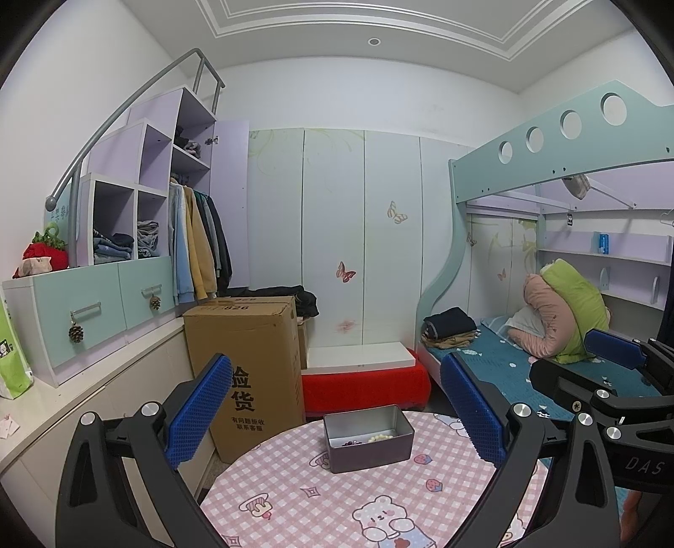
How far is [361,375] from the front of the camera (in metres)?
1.429

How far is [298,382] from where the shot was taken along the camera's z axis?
1207mm

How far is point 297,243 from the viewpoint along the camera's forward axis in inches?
65.77

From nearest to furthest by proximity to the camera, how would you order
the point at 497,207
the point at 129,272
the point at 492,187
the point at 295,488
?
the point at 295,488 → the point at 129,272 → the point at 492,187 → the point at 497,207

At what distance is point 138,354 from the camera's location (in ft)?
2.139

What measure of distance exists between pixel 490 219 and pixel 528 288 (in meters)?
0.608

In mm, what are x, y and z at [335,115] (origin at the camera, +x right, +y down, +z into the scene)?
(-19, -1174, 1566)

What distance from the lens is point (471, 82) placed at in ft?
5.169

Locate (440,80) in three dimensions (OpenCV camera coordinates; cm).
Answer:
(85.2, -168.4, 156.4)

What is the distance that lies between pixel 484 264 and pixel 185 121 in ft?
7.736

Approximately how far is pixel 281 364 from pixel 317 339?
78.7 cm

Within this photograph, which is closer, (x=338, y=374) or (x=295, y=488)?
(x=295, y=488)

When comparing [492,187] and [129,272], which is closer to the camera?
[129,272]

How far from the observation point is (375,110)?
1.578m

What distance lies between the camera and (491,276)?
5.838 ft

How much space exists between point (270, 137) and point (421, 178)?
108.4 centimetres

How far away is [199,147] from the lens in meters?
1.341
